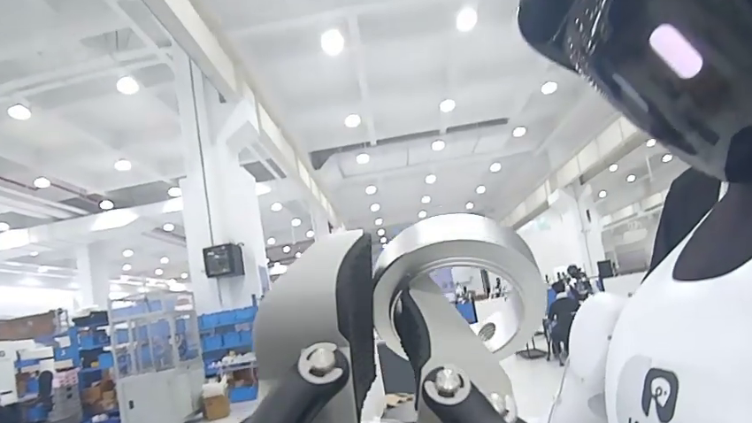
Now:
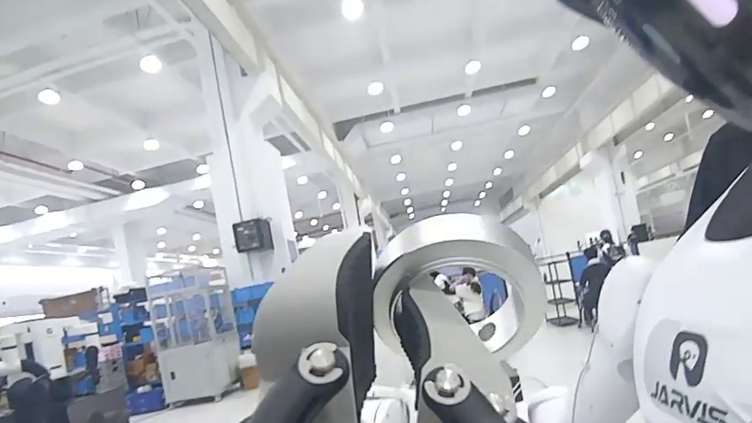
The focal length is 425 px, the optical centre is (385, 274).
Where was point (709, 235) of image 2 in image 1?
[676, 274]
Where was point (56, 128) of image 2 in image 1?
[24, 144]
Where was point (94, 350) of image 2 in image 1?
[48, 376]
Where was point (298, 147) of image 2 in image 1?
[274, 174]
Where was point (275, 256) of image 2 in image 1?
[246, 282]
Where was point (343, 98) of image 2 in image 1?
[320, 129]
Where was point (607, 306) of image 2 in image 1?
[577, 340]
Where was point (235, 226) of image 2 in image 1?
[206, 251]
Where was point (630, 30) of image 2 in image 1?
[599, 78]
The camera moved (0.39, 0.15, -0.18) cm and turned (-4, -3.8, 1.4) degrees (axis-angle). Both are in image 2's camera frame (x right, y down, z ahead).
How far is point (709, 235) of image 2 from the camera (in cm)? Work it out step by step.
Same point in image 1: (676, 274)
Lens distortion: too large to triangulate
Estimated depth ~ 27.4 cm
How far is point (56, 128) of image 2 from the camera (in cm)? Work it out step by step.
Same point in image 1: (24, 144)
Lens distortion: too large to triangulate
Estimated depth ~ 732.4 cm
